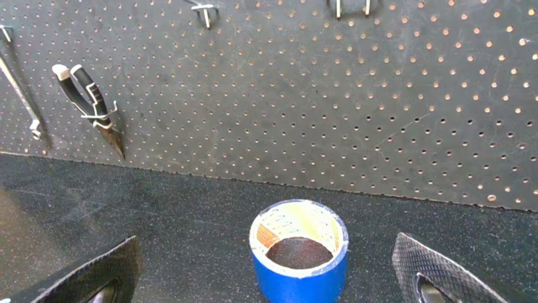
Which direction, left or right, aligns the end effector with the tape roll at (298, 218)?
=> right
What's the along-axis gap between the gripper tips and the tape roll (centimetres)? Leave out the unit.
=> 15.3
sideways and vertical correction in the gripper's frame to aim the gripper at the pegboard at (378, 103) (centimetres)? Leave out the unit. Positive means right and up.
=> 12.3, -2.5
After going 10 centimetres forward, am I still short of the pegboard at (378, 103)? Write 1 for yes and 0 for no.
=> 1
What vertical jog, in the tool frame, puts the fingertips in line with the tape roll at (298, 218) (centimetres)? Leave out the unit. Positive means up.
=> -12.5
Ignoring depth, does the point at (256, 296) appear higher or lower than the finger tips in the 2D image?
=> lower
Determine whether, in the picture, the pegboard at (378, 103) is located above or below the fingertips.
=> above
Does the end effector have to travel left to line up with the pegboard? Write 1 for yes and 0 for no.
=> 0
